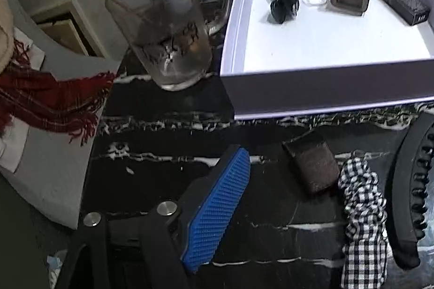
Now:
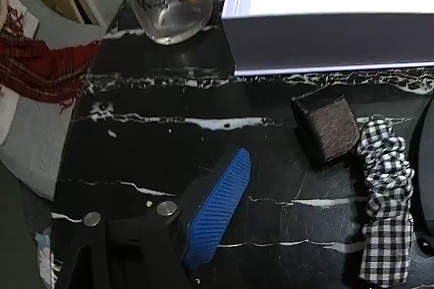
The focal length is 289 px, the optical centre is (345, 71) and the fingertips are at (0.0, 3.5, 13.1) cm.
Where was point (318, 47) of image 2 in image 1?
[306, 93]
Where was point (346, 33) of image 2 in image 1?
[327, 83]
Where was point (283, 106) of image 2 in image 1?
[277, 146]
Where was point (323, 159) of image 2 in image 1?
[311, 190]
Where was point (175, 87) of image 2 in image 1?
[183, 130]
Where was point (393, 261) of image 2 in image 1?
[367, 274]
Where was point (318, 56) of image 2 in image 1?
[306, 101]
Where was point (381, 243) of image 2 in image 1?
[356, 259]
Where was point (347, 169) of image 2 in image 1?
[333, 198]
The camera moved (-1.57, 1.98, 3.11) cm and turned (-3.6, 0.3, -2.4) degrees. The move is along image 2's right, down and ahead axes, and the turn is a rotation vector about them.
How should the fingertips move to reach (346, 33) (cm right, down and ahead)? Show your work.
Same point in image 1: (327, 83)
Lens distortion: small
Corrected for the turn = (327, 83) rotated by (3.6, -0.3, 2.4) degrees = (325, 64)
Shift in y = 64 − 33 = 31 px
Pixels from centre = 64 − 71 = -7 px
Depth = (focal length × move down − pixels from centre × move ahead) ÷ shift = (289 × 1.98 − (-7) × 3.11) ÷ 31 = (572.22 − (-21.77)) ÷ 31 = 593.99 ÷ 31 = 19.2 cm
Right of the camera = (x − centre x) × depth ÷ focal length = (346 − 345) × 19.2 ÷ 289 = 0.1 cm
Down from the camera = (y − centre y) × depth ÷ focal length = (33 − 71) × 19.2 ÷ 289 = -2.5 cm
Offset = (right, down, depth) − fingertips = (0.1, -2.5, 19.2) − (0.0, 3.5, 13.1) = (0.1, -6.0, 6.1) cm
Would the fingertips close on that exact spot? no
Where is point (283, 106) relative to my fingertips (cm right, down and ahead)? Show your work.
Same point in image 1: (277, 146)
Lens distortion: too large to triangulate
Estimated depth ≈ 20.1 cm
Right of the camera = (x − centre x) × depth ÷ focal length = (283 − 345) × 20.1 ÷ 289 = -4.3 cm
Down from the camera = (y − centre y) × depth ÷ focal length = (106 − 71) × 20.1 ÷ 289 = 2.4 cm
Offset = (right, down, depth) − fingertips = (-4.3, 2.4, 20.1) − (0.0, 3.5, 13.1) = (-4.3, -1.1, 7.0) cm
Would the fingertips close on that exact spot? no
